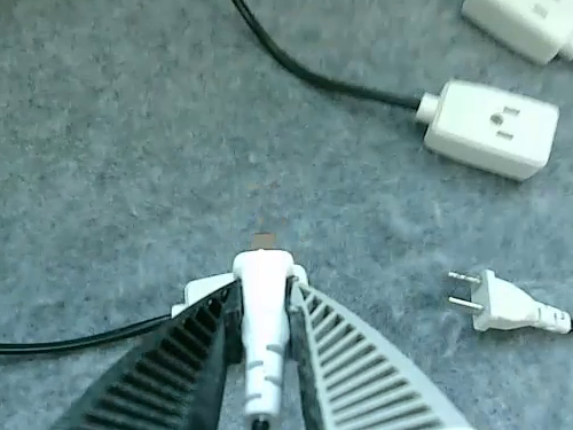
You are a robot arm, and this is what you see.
Point (348, 37) appears at a camera distance of twenty-six centimetres.
For point (281, 336) versus point (496, 187), the deeper object is point (496, 187).
The depth of point (352, 427) is eight centimetres.
The camera sees point (473, 294) at a depth of twenty-two centimetres.
